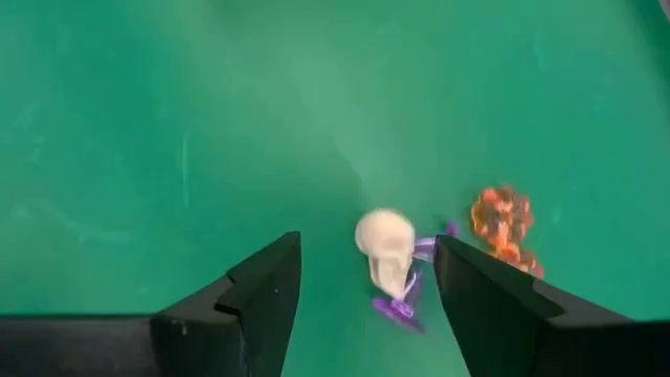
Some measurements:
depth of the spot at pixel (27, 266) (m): 0.137
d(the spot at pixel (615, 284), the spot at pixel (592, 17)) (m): 0.120
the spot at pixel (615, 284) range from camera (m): 0.142
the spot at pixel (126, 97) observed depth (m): 0.144
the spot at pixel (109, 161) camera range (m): 0.141
